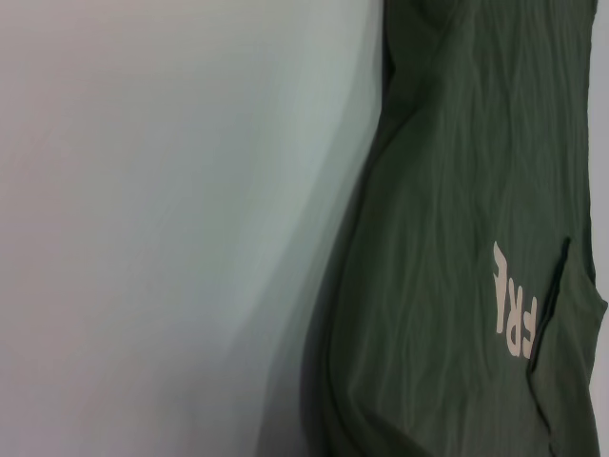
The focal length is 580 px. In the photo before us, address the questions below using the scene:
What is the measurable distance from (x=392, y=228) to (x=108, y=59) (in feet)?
0.41

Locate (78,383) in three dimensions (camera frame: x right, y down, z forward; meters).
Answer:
(-0.048, 0.033, 0.128)

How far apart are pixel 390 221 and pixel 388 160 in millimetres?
27

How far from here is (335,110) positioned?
0.22m

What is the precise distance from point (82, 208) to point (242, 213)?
0.177 ft

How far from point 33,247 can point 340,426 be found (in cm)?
11.9

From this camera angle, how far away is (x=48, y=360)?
0.402ft

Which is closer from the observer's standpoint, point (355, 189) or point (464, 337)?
point (355, 189)

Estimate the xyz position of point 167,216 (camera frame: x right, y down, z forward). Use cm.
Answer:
(-3.4, -0.4, 15.1)

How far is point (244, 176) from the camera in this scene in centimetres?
17.7

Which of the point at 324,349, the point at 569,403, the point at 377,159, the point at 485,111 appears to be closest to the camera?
the point at 324,349

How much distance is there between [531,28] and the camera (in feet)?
1.56

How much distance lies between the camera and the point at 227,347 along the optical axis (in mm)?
167

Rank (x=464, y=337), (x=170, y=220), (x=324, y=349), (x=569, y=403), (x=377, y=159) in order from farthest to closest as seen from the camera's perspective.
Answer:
(x=569, y=403) → (x=464, y=337) → (x=377, y=159) → (x=324, y=349) → (x=170, y=220)

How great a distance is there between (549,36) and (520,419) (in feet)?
1.11

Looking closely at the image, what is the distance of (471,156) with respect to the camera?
335mm

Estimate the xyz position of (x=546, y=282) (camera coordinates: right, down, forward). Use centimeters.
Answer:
(19.8, 4.0, 46.7)

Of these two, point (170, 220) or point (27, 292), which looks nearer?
point (27, 292)

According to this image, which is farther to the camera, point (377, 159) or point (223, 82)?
point (377, 159)

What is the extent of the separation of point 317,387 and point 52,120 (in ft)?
0.41

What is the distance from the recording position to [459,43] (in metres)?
0.26

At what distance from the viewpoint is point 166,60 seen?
0.504 feet

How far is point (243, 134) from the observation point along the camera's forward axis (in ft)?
0.58
